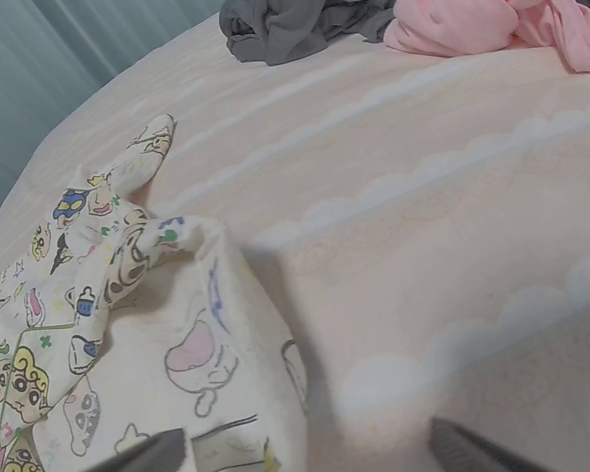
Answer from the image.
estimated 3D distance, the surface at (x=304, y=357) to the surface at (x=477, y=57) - 22.2 centimetres
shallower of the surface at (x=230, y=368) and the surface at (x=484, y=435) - the surface at (x=484, y=435)
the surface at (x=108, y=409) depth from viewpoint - 12.3 centimetres
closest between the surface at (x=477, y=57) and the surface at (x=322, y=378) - the surface at (x=322, y=378)
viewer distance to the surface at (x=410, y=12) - 18.9 centimetres
